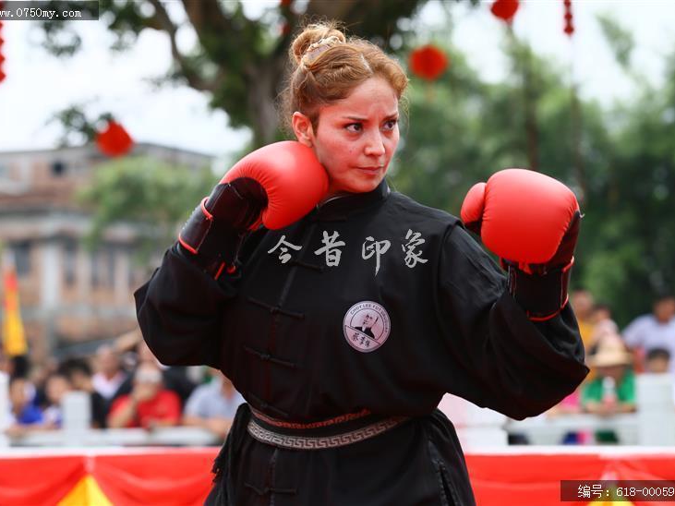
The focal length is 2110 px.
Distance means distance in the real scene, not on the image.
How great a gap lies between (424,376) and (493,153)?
134ft

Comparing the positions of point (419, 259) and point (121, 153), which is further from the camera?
point (121, 153)

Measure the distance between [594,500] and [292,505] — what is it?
3466 millimetres

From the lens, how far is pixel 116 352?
21.0 m

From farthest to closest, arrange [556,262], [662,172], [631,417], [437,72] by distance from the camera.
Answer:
[662,172], [437,72], [631,417], [556,262]

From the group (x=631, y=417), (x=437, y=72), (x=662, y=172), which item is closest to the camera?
(x=631, y=417)

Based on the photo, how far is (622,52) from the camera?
45998 mm

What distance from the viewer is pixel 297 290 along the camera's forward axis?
4950 mm

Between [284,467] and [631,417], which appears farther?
[631,417]

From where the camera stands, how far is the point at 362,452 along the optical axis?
15.9ft

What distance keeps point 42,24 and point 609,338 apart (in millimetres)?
5110

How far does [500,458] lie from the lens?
8130 millimetres

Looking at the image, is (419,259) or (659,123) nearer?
(419,259)

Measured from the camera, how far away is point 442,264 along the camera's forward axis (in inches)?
190

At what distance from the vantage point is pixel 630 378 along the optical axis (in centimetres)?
1452

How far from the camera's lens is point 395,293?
480 cm

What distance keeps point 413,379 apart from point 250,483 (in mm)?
546

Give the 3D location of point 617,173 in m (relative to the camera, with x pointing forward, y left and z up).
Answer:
(45.03, -5.97, 1.71)

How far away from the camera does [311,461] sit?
15.9 ft

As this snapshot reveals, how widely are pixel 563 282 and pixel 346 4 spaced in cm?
1145

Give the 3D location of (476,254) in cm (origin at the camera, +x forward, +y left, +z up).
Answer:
(487, -32, 0)

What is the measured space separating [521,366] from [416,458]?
1.43 feet

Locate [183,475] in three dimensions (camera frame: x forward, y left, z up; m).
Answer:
(8.92, 0.65, -0.94)
